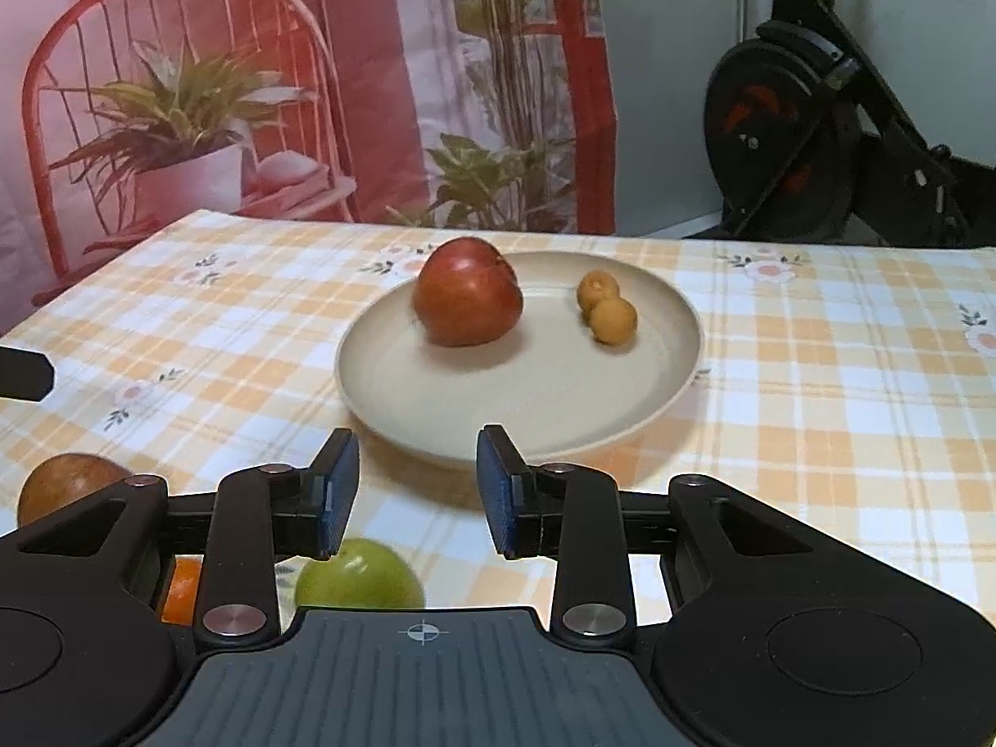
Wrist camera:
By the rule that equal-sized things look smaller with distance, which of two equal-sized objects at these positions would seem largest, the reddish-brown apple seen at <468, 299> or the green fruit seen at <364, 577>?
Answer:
the green fruit
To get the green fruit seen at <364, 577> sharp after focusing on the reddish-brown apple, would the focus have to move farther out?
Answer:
no
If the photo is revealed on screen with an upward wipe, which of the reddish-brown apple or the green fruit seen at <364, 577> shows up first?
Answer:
the green fruit
